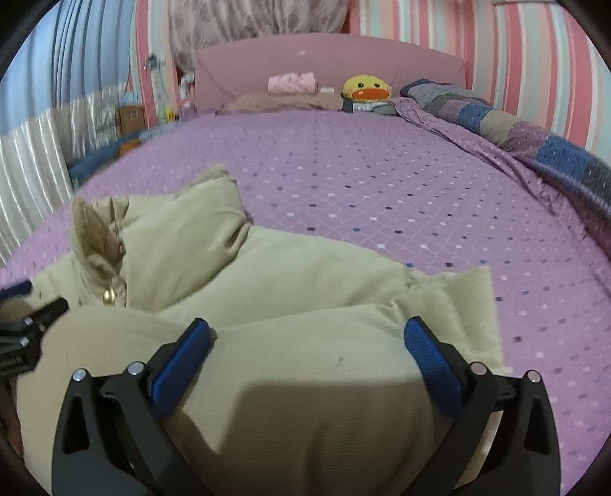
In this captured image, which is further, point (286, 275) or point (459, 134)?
point (459, 134)

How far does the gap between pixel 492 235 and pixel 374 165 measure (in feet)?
0.876

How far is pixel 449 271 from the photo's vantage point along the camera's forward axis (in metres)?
0.217

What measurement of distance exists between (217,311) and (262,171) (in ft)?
1.085

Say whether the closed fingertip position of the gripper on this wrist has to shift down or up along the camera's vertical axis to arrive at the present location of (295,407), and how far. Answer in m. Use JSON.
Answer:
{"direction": "down", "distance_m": 0.022}

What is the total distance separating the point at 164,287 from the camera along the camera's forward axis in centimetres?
14.9

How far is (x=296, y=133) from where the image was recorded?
2.102ft

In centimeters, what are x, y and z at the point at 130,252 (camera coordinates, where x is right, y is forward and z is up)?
(-14.0, 15.0, -0.1)

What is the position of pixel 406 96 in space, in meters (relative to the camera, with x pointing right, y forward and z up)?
(0.618, 1.115, 0.950)

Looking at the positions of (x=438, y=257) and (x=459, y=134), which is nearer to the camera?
(x=438, y=257)

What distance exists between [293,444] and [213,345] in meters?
0.064

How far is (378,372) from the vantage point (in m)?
0.088

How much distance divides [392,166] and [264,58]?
4.551ft

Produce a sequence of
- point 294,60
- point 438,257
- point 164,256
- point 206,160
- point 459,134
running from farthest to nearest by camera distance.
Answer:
point 294,60 → point 459,134 → point 206,160 → point 438,257 → point 164,256

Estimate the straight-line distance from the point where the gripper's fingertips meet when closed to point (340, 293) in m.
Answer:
0.031

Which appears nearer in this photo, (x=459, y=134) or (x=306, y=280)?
(x=306, y=280)

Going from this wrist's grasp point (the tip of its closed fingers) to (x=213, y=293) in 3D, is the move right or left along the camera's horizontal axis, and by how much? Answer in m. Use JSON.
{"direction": "left", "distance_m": 0.064}

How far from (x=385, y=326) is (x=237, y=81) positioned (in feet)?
5.664

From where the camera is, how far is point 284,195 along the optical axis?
33.5 centimetres

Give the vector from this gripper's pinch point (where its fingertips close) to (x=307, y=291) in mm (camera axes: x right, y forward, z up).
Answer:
(0, 23, 11)

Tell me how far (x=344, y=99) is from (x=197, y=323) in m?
1.470

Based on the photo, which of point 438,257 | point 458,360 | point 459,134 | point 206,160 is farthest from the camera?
point 459,134

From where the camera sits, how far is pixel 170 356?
73 millimetres

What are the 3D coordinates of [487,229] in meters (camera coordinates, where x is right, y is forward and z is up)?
(0.272, 0.275, 0.033)

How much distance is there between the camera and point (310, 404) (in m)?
0.076

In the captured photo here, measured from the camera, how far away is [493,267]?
217 mm

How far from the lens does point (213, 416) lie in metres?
0.068
